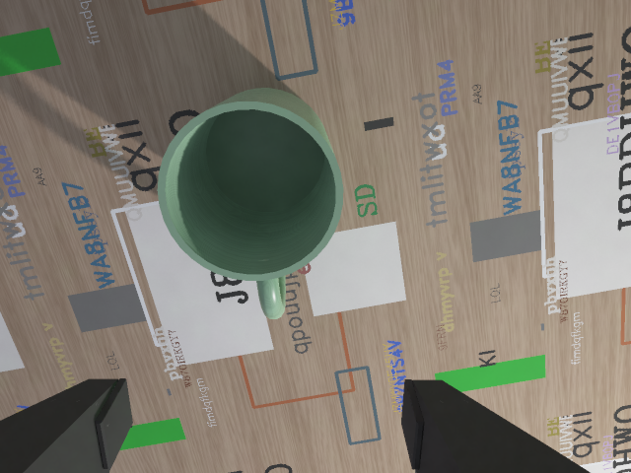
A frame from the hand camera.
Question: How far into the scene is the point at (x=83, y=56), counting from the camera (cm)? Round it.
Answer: 27 centimeters

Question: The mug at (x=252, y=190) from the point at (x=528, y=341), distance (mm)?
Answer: 208 millimeters

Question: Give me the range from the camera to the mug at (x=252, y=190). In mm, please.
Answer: 292 millimeters

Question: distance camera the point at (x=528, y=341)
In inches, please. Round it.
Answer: 13 inches

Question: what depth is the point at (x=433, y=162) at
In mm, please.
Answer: 294 millimeters

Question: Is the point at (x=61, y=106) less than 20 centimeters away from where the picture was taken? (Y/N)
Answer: N

